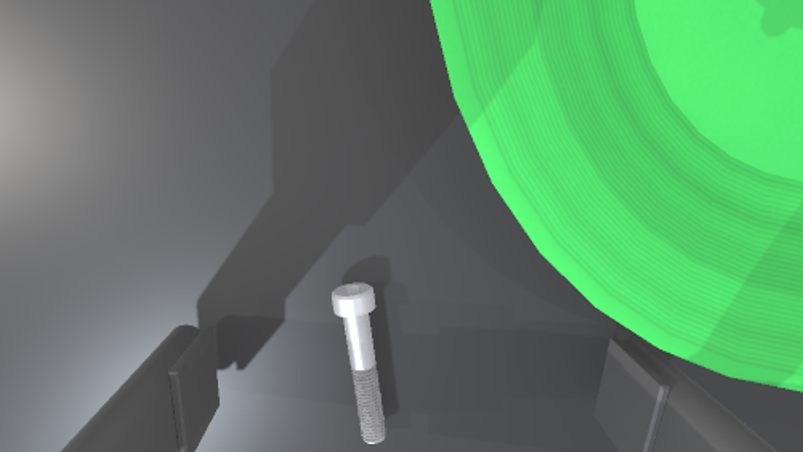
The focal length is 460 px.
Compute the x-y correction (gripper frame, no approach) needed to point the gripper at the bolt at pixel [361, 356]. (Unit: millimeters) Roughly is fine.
11 mm left, 4 mm up

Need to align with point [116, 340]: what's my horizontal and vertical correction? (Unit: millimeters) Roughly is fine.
70 mm left, 4 mm up

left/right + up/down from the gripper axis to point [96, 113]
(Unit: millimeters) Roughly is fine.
65 mm left, 56 mm up

